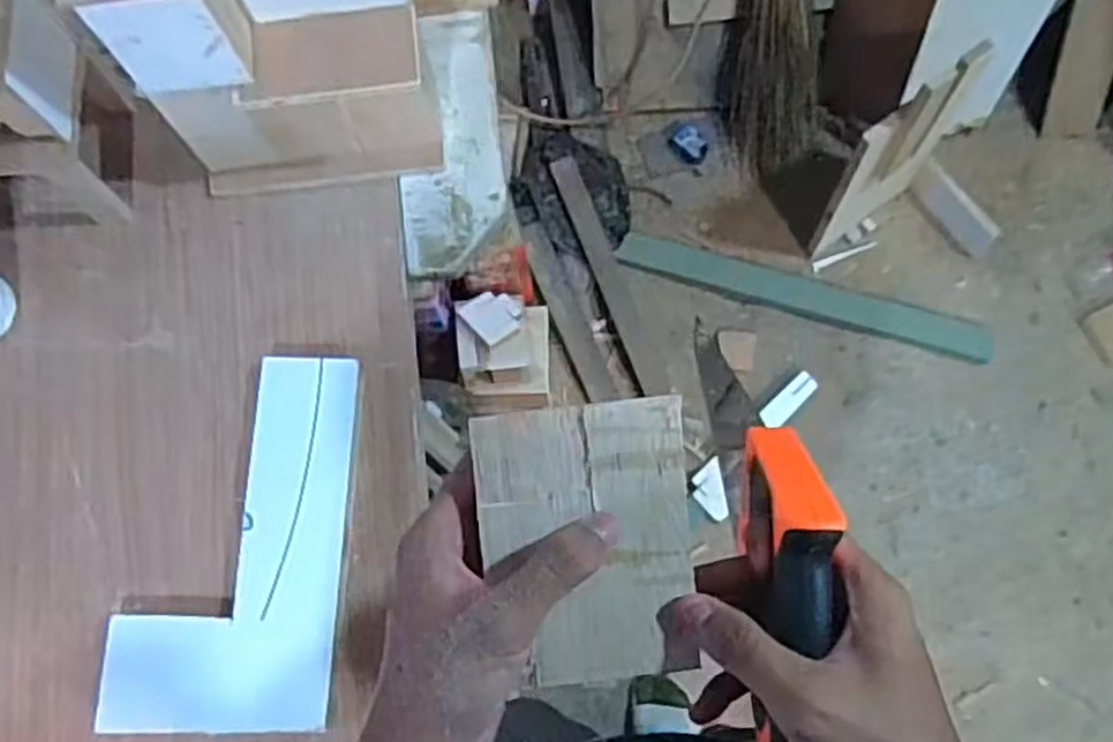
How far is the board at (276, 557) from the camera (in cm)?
69.7
